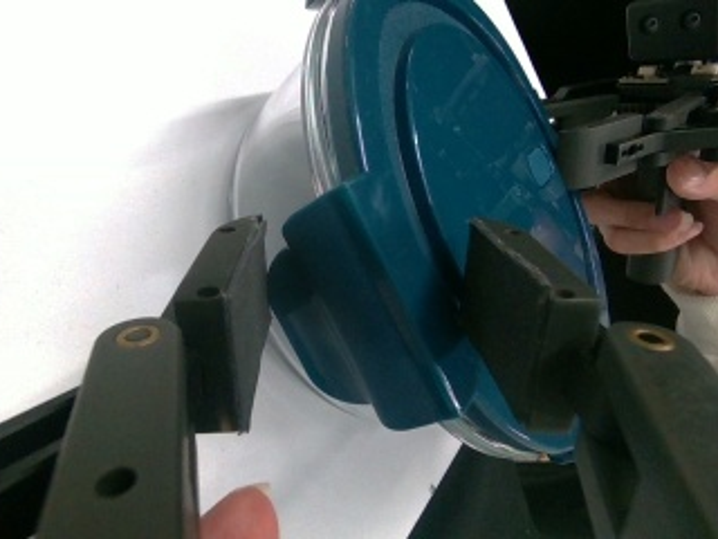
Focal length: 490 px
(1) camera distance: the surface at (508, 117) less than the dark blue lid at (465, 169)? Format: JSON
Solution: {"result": false}
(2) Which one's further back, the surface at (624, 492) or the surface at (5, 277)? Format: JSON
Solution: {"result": "surface at (5, 277)"}
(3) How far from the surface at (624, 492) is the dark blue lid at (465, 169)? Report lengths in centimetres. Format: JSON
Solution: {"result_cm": 7.5}
